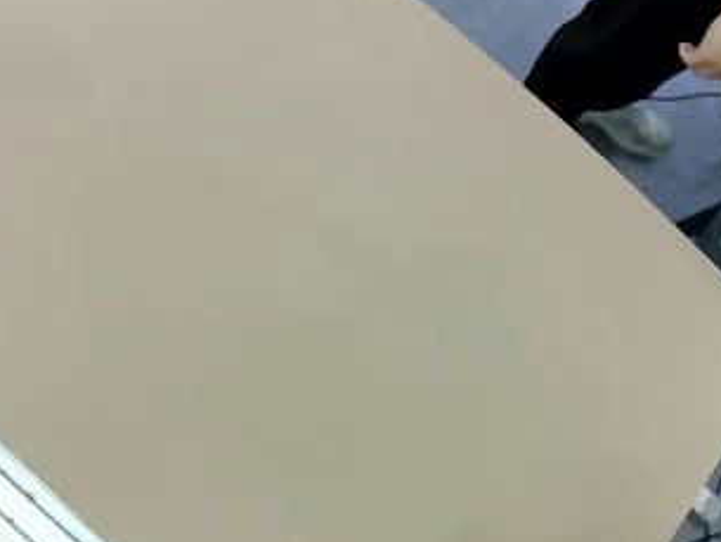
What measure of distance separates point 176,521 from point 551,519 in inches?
12.86

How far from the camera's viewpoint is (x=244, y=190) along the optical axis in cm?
76.0

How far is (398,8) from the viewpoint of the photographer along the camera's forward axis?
87.3cm

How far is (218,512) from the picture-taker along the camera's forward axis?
2.162ft

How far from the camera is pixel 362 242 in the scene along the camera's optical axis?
2.525 feet

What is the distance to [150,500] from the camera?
2.130ft

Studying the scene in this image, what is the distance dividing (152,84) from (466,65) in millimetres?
317

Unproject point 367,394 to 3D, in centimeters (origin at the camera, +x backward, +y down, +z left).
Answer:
(-72.2, 10.4, -0.6)

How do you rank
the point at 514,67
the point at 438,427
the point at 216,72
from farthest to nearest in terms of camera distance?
the point at 514,67, the point at 216,72, the point at 438,427

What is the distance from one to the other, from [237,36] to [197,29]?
0.040 m

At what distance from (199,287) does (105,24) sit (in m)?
0.287

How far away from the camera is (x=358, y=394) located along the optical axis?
2.360ft

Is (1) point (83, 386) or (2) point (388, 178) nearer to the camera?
(1) point (83, 386)

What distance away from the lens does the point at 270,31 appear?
82.7cm

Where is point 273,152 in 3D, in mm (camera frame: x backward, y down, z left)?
(-780, -109, 79)

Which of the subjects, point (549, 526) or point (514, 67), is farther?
point (514, 67)

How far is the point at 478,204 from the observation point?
2.662 ft

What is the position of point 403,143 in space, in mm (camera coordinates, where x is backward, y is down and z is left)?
(-815, -123, -40)

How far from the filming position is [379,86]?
0.833 metres

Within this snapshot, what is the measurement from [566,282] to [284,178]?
0.926ft

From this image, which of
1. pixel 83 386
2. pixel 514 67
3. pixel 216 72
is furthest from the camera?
pixel 514 67

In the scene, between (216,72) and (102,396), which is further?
(216,72)

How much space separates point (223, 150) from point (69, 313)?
20.3 cm
